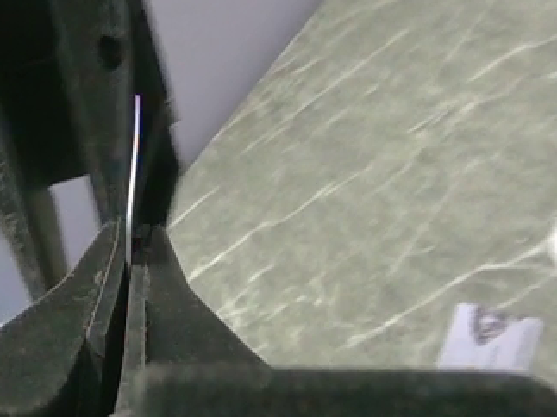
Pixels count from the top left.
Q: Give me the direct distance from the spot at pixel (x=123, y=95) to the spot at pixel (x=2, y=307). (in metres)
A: 0.692 metres
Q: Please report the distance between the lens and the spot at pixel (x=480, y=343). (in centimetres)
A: 45.6 centimetres
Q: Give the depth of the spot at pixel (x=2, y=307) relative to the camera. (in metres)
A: 0.816 metres
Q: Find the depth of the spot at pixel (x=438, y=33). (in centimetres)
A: 59.3 centimetres
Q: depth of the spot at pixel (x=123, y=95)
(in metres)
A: 0.194 metres
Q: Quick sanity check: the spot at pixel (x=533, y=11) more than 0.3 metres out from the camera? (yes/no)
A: Yes
